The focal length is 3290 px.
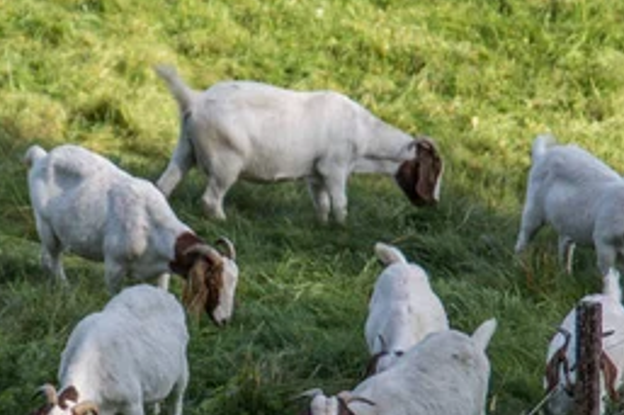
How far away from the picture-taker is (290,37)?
3369cm

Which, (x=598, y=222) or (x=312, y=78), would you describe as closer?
(x=598, y=222)

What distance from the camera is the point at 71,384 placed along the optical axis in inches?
626

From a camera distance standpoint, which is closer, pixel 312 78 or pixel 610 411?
pixel 610 411

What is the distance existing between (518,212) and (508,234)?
108 centimetres

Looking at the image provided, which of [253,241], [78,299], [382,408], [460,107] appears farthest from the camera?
[460,107]

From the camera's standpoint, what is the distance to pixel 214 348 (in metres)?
19.6

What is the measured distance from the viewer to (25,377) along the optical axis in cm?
1740

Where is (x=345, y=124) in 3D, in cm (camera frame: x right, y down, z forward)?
(28, -68, 2712)

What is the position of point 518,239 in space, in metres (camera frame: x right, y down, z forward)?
(1.59, 0.24, 25.49)

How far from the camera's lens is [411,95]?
1266 inches

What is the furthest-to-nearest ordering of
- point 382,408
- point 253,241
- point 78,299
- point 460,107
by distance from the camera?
point 460,107, point 253,241, point 78,299, point 382,408

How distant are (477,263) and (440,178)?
9.57 feet

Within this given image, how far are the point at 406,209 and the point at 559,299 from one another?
4.64 m

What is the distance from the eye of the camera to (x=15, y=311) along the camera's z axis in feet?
66.3

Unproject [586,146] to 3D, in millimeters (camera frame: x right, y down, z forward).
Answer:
(2544, -562, 30737)

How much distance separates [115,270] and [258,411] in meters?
3.68

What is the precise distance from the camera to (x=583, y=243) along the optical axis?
2386 centimetres

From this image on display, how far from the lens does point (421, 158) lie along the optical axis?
27.2m

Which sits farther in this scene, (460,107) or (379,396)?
(460,107)

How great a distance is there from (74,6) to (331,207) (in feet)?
24.7

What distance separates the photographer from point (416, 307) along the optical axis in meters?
18.7

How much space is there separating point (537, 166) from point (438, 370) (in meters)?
8.84
